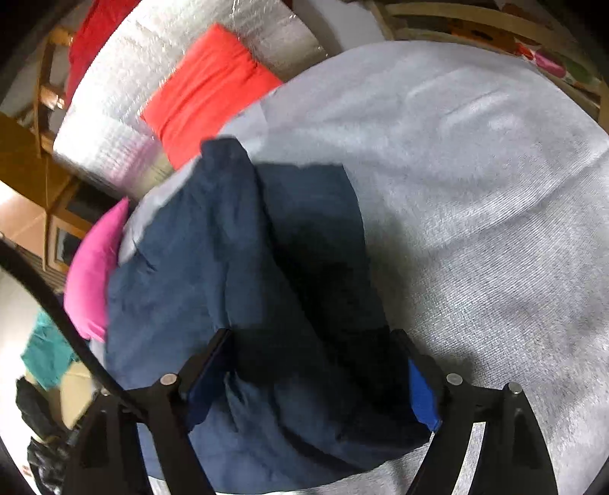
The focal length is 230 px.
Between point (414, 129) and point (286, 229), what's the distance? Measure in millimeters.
About 138 mm
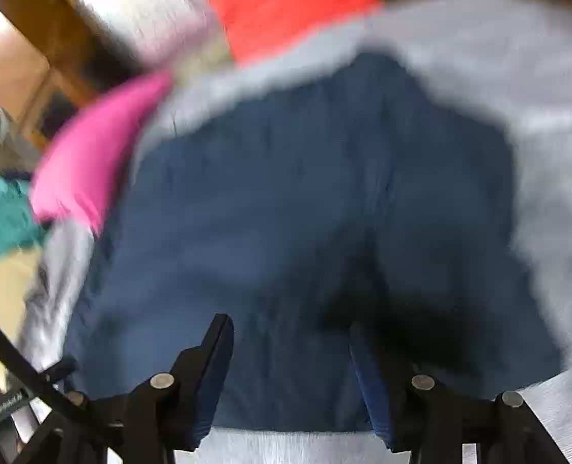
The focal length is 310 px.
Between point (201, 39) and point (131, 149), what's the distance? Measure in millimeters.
About 507 mm
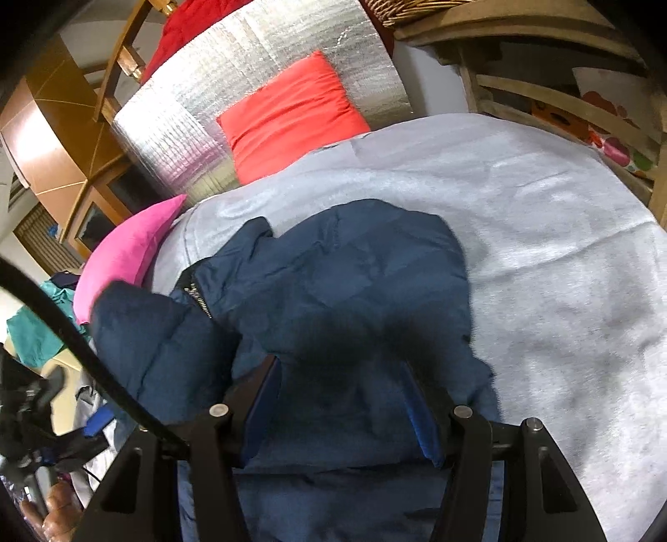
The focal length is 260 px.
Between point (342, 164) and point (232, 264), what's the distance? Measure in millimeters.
About 275 mm
